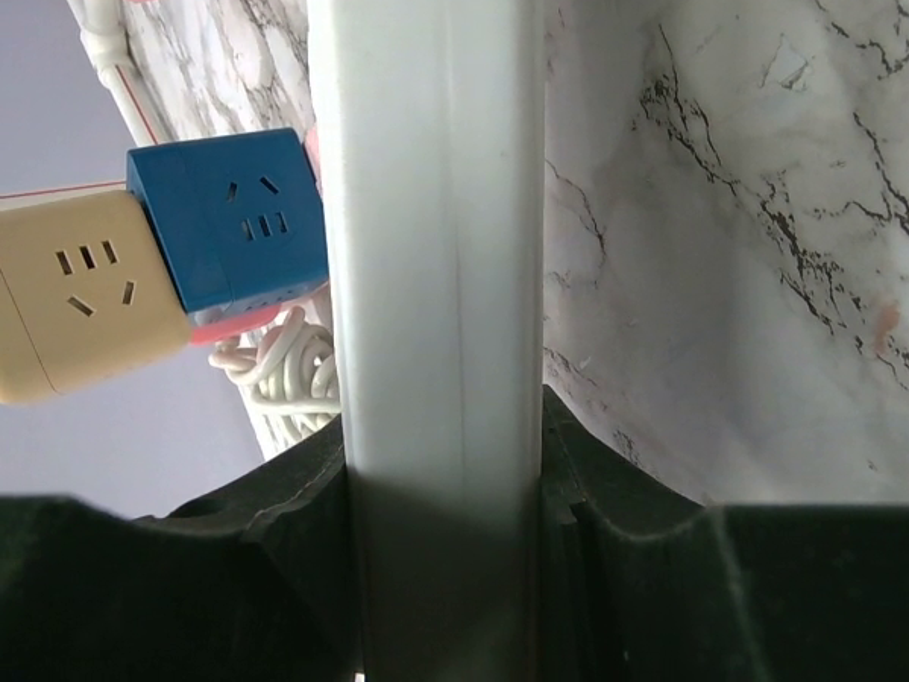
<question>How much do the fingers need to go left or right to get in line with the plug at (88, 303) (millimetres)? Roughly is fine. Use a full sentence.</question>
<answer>The left/right displacement of the plug at (88, 303) relative to the tool tip is 121 mm left.</answer>
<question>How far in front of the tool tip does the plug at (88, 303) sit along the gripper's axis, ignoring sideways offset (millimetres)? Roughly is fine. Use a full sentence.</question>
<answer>The remaining forward travel before the fingers are even with the plug at (88, 303) is 44 mm.</answer>
